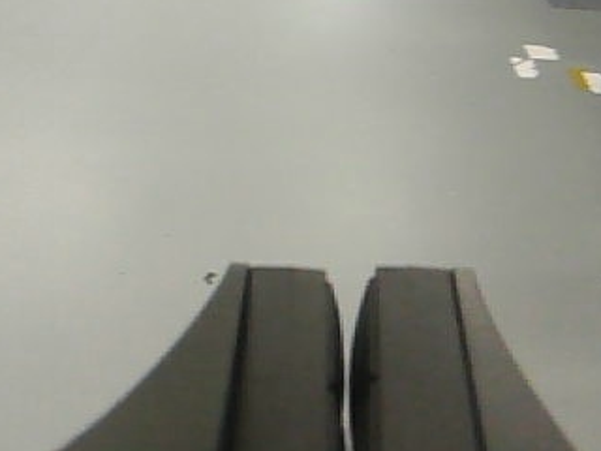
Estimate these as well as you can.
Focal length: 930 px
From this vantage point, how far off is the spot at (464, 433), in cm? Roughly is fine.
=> 9 centimetres
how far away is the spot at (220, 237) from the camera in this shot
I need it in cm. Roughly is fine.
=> 145 centimetres
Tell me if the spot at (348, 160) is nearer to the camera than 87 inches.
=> yes
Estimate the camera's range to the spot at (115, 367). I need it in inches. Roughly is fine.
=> 51 inches
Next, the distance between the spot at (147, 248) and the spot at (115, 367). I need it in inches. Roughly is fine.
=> 8 inches
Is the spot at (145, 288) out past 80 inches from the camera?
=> no
